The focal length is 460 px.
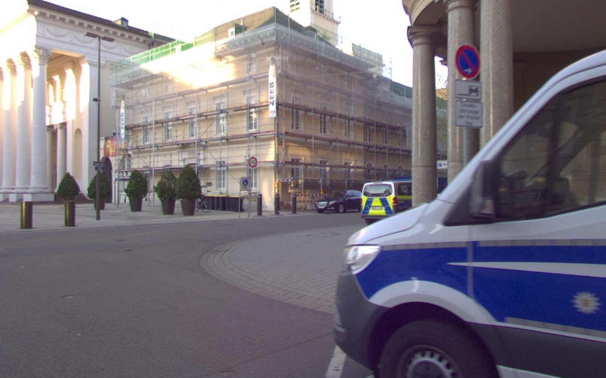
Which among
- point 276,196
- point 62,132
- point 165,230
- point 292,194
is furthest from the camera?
point 62,132

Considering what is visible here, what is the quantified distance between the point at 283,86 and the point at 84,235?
61.1 feet

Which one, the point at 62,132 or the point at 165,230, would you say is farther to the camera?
the point at 62,132

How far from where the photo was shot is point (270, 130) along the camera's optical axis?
32.9 metres

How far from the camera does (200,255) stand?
11757 millimetres

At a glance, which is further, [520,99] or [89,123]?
[89,123]

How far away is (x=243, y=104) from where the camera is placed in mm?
34738

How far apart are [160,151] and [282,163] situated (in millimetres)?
14208

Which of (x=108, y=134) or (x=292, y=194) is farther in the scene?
(x=108, y=134)

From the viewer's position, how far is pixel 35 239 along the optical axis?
14.6 m

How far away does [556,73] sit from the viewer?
249 centimetres

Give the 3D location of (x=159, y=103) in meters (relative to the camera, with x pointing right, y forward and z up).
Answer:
(-12.55, 40.88, 7.33)

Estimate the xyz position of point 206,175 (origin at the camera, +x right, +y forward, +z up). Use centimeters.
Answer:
(-768, 3728, 104)

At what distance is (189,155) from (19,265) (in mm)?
29696

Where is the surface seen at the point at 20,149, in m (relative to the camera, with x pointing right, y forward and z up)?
(-29.08, 48.65, 3.96)

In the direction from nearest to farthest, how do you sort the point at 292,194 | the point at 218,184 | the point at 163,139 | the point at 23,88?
the point at 292,194 → the point at 218,184 → the point at 163,139 → the point at 23,88

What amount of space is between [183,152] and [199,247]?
27108 millimetres

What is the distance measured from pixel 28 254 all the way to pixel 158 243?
11.6 ft

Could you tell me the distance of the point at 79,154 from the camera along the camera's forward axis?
52.4m

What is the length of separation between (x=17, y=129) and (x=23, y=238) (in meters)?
44.3

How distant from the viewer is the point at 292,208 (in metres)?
31.4

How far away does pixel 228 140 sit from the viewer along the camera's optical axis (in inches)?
1363

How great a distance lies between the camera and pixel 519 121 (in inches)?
118
